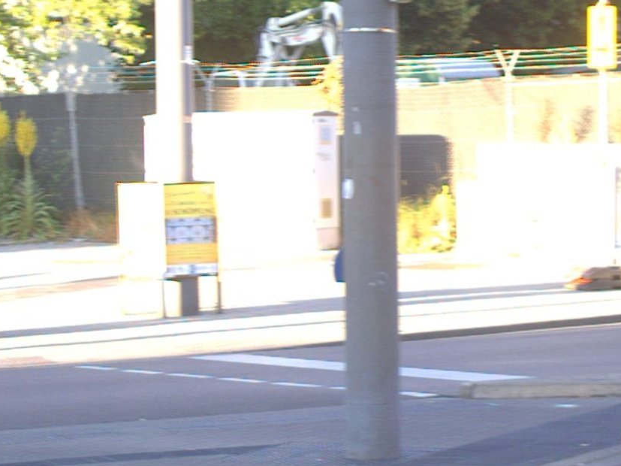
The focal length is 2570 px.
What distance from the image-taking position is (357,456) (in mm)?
13049

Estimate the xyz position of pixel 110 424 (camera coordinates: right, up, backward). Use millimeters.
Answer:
(-1181, -1122, -15205)

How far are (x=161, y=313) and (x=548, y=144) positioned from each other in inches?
352

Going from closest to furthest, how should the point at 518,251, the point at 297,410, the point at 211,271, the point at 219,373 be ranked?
1. the point at 297,410
2. the point at 219,373
3. the point at 211,271
4. the point at 518,251

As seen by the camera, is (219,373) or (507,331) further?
(507,331)

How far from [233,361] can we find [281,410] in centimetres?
462

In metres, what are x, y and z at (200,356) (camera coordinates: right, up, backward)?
(-0.88, -0.99, -20.74)

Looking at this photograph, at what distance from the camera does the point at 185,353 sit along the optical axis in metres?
21.2

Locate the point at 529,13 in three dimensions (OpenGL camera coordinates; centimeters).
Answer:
(627, 625, -7429)

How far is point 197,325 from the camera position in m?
23.7

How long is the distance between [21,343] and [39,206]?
1594 centimetres

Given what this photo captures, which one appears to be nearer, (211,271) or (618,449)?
(618,449)

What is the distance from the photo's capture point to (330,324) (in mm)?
23421

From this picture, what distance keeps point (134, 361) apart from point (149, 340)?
1.66m

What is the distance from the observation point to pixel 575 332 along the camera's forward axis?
22.9 m

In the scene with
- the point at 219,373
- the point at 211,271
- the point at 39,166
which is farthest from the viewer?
the point at 39,166

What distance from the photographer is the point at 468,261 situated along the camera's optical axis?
32193 millimetres

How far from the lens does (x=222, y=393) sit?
17.1m

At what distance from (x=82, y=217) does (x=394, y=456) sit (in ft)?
88.1

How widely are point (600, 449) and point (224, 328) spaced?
10.3 metres

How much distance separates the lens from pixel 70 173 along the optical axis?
39349 mm

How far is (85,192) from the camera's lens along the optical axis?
39301mm
